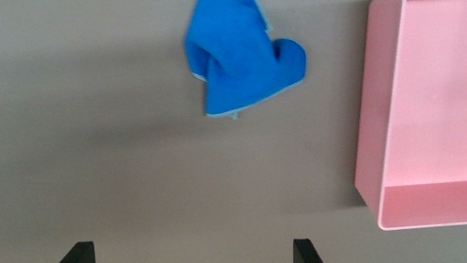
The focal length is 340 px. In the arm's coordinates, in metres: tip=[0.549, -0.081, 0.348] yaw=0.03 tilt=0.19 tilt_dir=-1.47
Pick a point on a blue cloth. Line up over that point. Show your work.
Blue cloth: at (245, 69)
Where the gripper would land: (204, 89)
Error right in the picture ~ 0.056 m
Error up in the picture ~ 0.036 m
Picture right, in the arm's axes = (cos(yaw), sin(yaw)) = (cos(0.03), sin(0.03)) = (1.000, 0.030)
Picture up, in the arm's axes = (-sin(yaw), cos(yaw)) = (-0.030, 1.000)
Move = error right * picture right + error up * picture up = 0.056 * (1.000, 0.030) + 0.036 * (-0.030, 1.000) = (0.055, 0.038) m
Goal = tip + move = (0.549, -0.081) + (0.055, 0.038) = (0.604, -0.043) m
Length of the move = sqrt(0.055**2 + 0.038**2) = 0.067 m
Lined up to begin with (within 0.02 m)? 0.067 >= 0.02, so no
